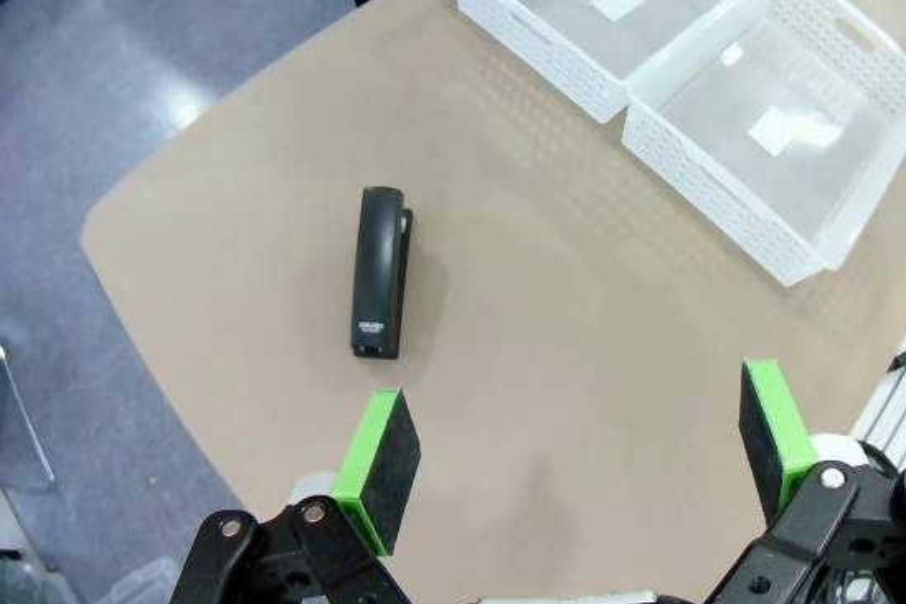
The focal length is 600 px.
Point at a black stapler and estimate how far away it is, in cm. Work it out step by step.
Location: (383, 245)
Edge pixels: (371, 357), (389, 188)
Size in pixels = √((389 - 371)² + (357 - 188)²) = 170 px
Actual size ≈ 11.8 cm
Depth = focal length · actual size / size in pixels = 600 · 11.8 / 170 = 41.6 cm
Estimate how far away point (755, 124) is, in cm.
54.4
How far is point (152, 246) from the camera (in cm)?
43.3
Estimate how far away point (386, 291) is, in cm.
39.7
